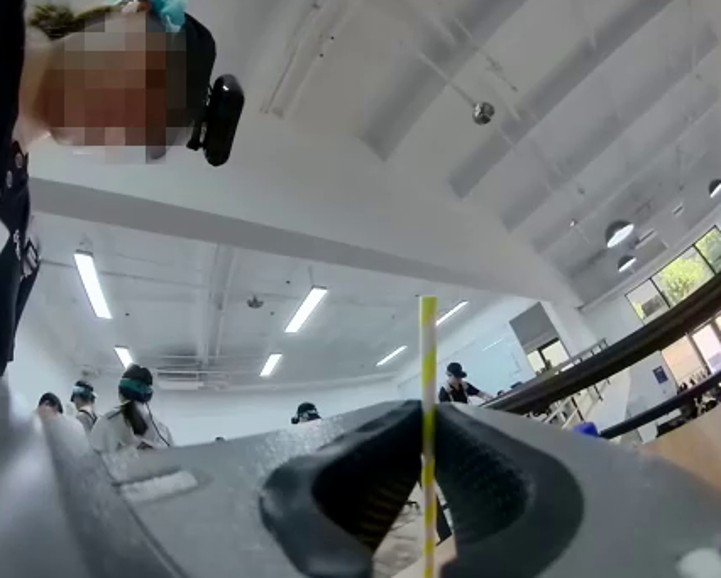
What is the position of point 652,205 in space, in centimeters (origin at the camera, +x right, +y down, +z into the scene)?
(660.0, -194.2, 336.1)

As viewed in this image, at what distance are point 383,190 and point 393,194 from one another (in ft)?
0.42

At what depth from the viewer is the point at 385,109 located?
243.4 centimetres

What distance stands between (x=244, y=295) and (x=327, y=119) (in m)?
3.13

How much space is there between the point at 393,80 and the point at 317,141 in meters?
1.02

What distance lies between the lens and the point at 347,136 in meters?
2.63

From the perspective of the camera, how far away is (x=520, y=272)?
3462 mm

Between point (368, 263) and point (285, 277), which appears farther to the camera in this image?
point (285, 277)

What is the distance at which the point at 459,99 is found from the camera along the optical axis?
7.859 feet

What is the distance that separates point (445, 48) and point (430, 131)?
3.232 feet

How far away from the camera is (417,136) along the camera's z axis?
9.027ft

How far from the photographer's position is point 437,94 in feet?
7.10

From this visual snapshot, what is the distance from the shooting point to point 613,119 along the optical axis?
2.38 m

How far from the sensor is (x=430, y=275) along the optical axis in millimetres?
2310

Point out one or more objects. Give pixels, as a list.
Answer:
- straw (427, 358)

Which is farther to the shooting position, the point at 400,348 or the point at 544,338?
the point at 400,348

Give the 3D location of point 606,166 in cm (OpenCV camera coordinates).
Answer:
(438.6, -228.4, 303.9)

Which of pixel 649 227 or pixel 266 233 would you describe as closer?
pixel 266 233
